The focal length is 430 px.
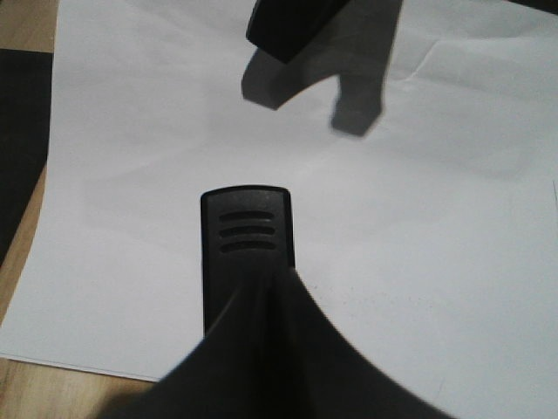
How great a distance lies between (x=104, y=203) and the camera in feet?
0.832

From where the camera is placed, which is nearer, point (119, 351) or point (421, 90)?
point (119, 351)

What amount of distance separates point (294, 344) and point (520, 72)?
0.928 feet

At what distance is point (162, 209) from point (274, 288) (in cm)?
16.1

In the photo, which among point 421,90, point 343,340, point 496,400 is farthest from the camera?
point 421,90

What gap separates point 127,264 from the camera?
236 millimetres

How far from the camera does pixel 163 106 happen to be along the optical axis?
28.4cm

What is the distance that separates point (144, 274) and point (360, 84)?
180mm

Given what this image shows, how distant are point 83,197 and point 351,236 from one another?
0.518ft

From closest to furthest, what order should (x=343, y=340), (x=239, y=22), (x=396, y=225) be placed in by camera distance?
(x=343, y=340) < (x=396, y=225) < (x=239, y=22)

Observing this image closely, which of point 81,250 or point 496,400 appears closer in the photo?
point 496,400

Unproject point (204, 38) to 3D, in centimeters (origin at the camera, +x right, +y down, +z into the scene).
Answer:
(-4.6, -11.0, 31.3)

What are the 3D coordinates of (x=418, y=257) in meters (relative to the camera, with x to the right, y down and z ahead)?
(0.080, 0.035, 0.229)

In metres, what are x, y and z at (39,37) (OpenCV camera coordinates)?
(-0.170, -0.114, 0.324)

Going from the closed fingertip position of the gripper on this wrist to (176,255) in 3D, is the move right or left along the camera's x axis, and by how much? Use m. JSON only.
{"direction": "left", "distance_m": 0.050}

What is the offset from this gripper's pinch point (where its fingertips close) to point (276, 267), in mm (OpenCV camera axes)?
(3, -4, 22)

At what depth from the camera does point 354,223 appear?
23.9cm

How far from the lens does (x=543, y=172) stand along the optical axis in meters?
0.250

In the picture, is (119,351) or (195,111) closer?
(119,351)

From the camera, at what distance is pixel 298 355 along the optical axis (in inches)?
2.95

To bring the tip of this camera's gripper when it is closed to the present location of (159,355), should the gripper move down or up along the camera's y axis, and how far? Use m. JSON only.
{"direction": "down", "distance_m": 0.051}

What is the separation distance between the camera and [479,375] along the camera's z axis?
20.2 centimetres

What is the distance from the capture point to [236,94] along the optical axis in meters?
0.286

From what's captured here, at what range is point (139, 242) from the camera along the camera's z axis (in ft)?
0.791

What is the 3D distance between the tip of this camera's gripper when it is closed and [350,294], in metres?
0.112

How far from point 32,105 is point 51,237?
0.098m

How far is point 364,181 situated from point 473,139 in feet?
0.240
